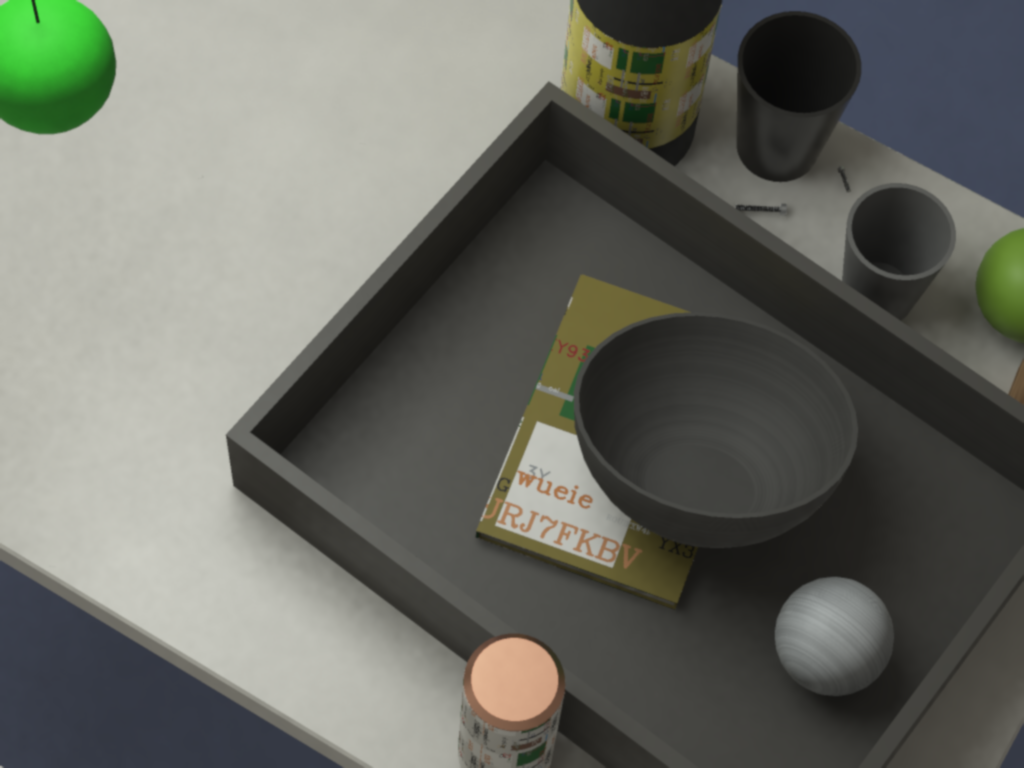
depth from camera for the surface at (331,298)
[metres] about 1.56 meters
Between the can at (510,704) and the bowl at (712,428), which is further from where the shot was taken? the bowl
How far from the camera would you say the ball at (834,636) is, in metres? about 1.41 meters
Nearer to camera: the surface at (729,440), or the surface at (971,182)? the surface at (729,440)
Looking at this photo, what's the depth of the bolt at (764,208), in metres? about 1.59 meters
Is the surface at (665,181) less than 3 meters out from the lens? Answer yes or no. yes
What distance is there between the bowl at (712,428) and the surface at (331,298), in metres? about 0.25 meters
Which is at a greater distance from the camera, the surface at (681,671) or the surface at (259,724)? the surface at (259,724)
